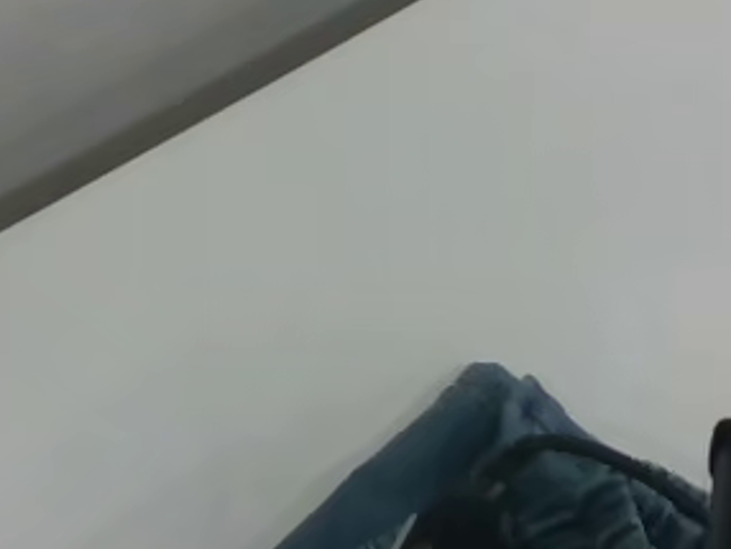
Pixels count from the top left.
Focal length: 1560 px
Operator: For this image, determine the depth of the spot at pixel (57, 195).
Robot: Approximately 74.6 centimeters
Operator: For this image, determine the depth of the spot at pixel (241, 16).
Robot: Approximately 76.1 centimeters
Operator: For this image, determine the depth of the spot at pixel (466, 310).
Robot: Approximately 63.5 centimeters
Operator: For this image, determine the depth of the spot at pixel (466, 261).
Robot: Approximately 64.8 centimeters
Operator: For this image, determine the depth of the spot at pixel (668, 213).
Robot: Approximately 67.6 centimeters
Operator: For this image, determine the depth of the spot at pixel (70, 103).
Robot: Approximately 71.4 centimeters
